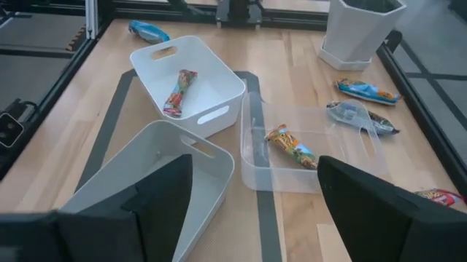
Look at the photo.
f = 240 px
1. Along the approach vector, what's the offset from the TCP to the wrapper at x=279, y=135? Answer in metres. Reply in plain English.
0.278 m ahead.
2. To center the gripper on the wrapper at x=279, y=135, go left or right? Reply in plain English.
Right, judging by the image.
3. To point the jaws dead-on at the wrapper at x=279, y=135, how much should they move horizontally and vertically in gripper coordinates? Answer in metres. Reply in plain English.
Go 0.069 m to the right and 0.096 m down.
